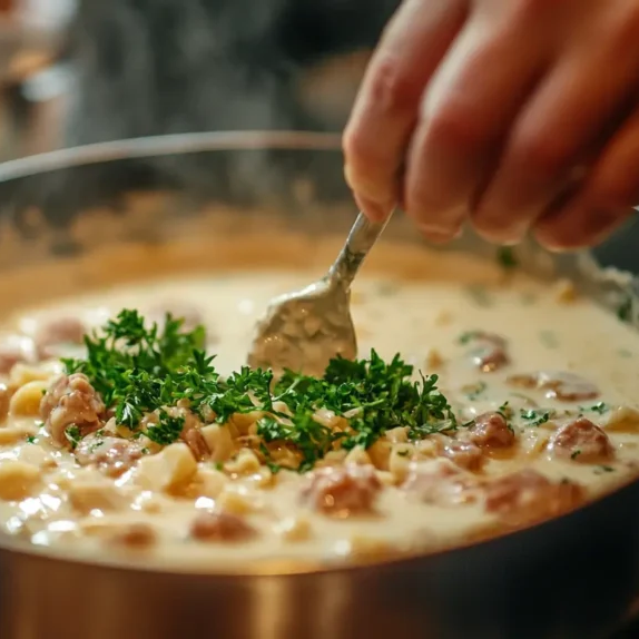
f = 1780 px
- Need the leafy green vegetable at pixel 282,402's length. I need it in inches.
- 4.3 in
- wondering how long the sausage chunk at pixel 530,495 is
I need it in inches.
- 1.0 in
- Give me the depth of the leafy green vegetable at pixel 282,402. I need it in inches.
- 19.1 in
